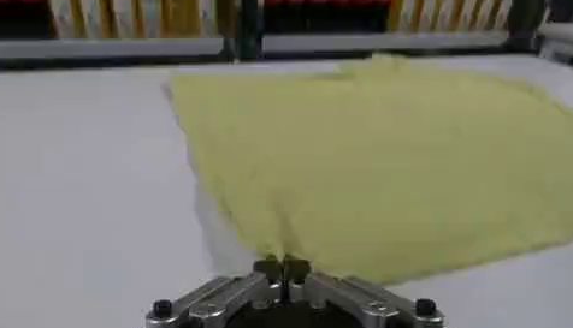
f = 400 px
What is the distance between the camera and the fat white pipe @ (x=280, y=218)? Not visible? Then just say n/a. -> n/a
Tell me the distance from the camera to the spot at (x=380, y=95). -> 557 millimeters
